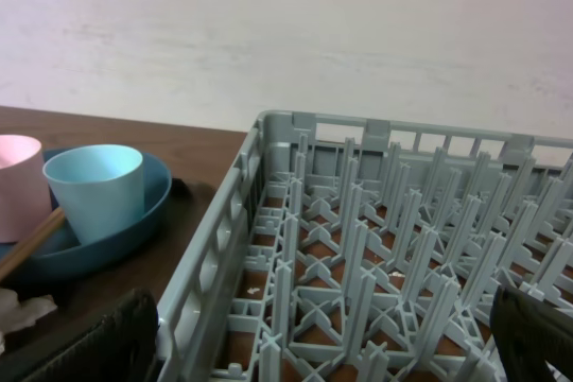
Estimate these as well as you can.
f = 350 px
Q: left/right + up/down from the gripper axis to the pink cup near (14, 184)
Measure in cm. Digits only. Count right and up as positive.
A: [-26, -4]
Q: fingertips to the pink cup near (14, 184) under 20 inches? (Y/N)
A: Y
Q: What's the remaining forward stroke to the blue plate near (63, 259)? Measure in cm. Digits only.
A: 14
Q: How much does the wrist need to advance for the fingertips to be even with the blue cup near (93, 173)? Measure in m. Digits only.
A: 0.23
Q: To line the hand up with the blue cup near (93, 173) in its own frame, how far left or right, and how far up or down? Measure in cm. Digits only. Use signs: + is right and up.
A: [-21, -5]
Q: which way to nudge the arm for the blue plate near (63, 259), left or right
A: left
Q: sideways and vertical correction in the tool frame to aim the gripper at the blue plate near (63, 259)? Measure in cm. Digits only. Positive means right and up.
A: [-20, -9]
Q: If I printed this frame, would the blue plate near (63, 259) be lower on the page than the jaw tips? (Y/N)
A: N
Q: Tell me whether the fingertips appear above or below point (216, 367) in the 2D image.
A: above
